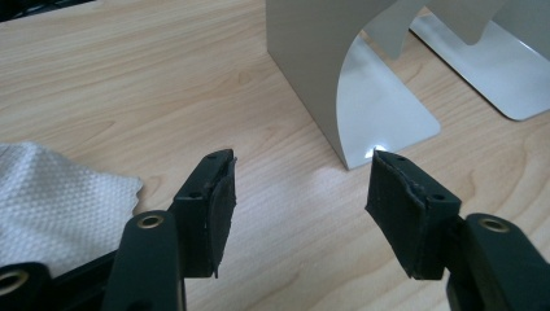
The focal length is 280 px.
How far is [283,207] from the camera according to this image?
0.568ft

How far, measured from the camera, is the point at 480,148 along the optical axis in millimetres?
198

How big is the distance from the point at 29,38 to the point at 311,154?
0.922 ft

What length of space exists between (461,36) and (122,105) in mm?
303

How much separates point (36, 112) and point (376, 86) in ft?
0.87

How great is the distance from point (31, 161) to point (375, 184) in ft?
0.54

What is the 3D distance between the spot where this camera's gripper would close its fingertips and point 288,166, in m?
0.07

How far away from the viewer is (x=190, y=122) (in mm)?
207

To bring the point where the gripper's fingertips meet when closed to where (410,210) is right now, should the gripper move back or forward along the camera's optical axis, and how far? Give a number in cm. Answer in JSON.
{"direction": "back", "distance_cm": 3.7}

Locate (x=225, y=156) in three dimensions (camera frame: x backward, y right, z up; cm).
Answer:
(-9.7, -1.7, 0.0)

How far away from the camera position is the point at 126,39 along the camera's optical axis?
25.8 centimetres

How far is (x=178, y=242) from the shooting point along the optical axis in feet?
0.20

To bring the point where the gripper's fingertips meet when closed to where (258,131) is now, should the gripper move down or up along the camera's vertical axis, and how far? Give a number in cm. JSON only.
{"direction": "up", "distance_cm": 2.5}

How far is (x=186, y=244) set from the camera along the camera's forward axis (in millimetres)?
73

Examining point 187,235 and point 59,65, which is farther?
point 59,65

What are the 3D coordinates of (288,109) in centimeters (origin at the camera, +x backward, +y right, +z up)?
(-21.5, 1.0, 3.5)

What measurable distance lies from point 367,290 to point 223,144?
126 mm

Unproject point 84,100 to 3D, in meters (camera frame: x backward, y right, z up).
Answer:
(-0.218, -0.148, 0.043)

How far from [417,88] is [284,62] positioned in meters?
0.11

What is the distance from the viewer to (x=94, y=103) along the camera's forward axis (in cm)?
21.7

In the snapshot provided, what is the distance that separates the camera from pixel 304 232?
6.50 inches

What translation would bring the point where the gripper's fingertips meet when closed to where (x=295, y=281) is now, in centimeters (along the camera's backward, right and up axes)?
(-3.7, 0.1, -6.0)

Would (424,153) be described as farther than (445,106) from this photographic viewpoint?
No

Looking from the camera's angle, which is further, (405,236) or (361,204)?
(361,204)

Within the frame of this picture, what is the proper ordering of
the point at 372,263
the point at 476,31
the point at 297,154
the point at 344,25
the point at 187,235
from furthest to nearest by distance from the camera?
1. the point at 476,31
2. the point at 297,154
3. the point at 372,263
4. the point at 344,25
5. the point at 187,235

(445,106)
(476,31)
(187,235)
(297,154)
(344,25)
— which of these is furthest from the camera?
(476,31)

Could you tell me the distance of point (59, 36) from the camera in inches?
10.19
